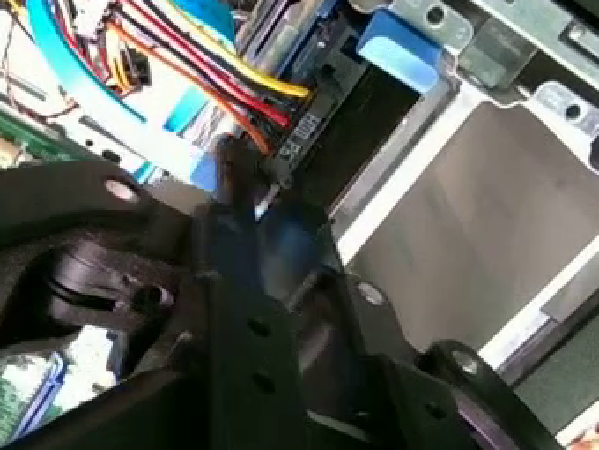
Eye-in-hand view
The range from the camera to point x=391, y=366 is 4.0 in.
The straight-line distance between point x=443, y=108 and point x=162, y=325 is 3.1 in.
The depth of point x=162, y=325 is 4.5 in.
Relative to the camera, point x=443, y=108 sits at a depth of 6.0 in.
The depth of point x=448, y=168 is 11.3 in.
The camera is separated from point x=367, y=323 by 4.7 in.
